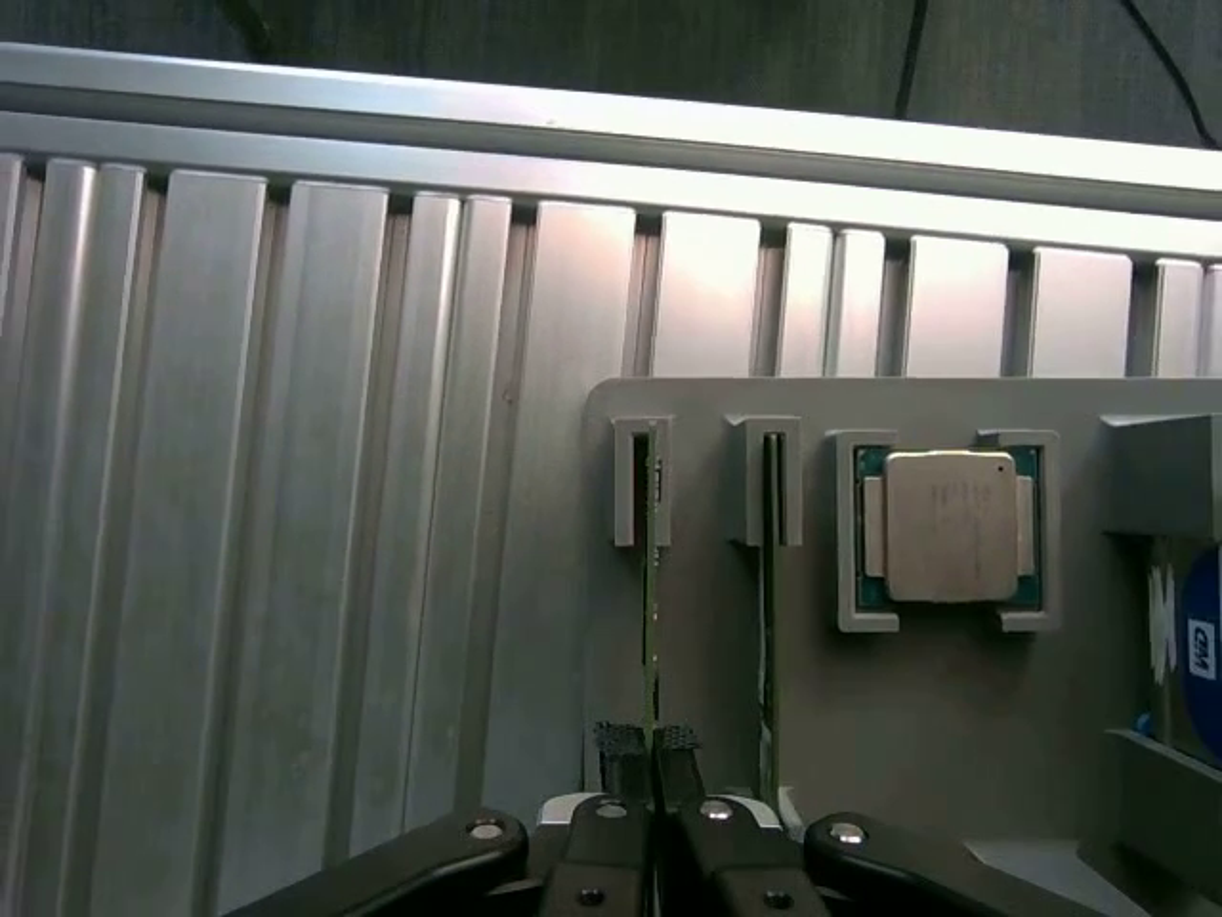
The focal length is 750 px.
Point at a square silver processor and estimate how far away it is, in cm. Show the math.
Location: (951, 501)
Edges: (951, 451), (951, 602)
Size in the image = 602 - 451 = 151 px
Actual size ≈ 4.4 cm
Distance from the camera = focal length × actual size / size in the image = 750 × 4.4 / 151 = 21.9 cm
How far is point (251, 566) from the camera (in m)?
0.23
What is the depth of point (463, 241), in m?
0.24
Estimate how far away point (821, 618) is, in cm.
22.9
